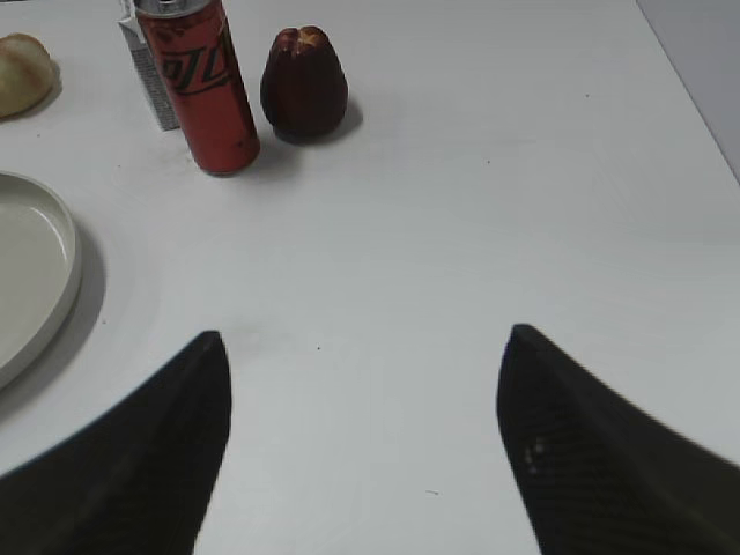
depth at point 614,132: 47.4cm
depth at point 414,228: 42.7cm
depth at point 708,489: 6.7cm
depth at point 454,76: 53.0cm
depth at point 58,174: 48.6cm
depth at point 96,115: 52.9cm
